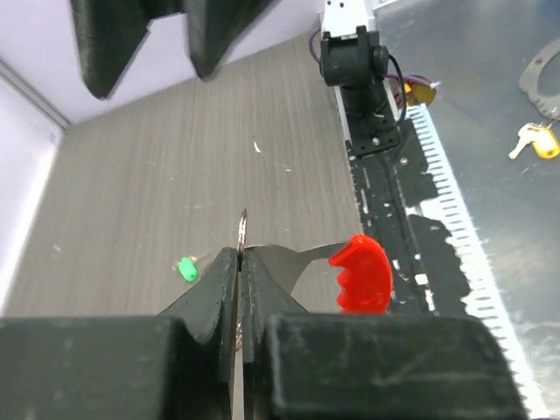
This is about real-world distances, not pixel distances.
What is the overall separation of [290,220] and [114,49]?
432 mm

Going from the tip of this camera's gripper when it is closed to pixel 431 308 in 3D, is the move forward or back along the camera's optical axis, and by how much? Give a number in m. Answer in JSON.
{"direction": "forward", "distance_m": 0.299}

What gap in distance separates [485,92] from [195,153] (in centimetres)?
49.1

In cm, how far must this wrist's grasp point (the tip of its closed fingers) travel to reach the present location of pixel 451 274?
38.4

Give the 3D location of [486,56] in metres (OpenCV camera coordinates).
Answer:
(0.315, -0.236, 0.611)

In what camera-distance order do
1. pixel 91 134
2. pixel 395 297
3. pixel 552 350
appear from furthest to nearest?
pixel 91 134 → pixel 395 297 → pixel 552 350

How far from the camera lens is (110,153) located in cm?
83.6

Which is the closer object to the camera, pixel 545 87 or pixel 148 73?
pixel 545 87

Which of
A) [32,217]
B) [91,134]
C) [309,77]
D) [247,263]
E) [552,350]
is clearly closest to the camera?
[247,263]

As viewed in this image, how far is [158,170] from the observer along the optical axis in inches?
29.31

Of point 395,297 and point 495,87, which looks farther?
point 495,87

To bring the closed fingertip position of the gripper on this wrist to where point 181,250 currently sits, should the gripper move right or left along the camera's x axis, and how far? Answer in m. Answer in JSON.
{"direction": "left", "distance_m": 0.148}

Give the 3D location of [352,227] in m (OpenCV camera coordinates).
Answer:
(0.099, 0.025, 0.537)

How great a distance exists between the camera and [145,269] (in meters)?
0.623

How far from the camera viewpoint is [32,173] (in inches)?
34.36

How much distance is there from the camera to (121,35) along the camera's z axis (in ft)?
0.555

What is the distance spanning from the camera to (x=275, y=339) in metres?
0.036

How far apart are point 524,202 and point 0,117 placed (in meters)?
1.024

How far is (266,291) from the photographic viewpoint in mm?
98

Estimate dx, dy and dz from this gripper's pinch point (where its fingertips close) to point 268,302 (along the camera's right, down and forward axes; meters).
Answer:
(0.014, 0.003, -0.057)

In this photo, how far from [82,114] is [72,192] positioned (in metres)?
0.283

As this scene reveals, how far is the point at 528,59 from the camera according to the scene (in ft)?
1.905

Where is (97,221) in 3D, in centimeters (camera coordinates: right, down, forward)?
(-36.7, 2.4, 72.7)

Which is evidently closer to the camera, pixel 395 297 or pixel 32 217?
pixel 395 297

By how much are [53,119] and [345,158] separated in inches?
31.89

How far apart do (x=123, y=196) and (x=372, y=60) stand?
52.0cm

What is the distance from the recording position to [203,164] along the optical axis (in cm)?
71.0
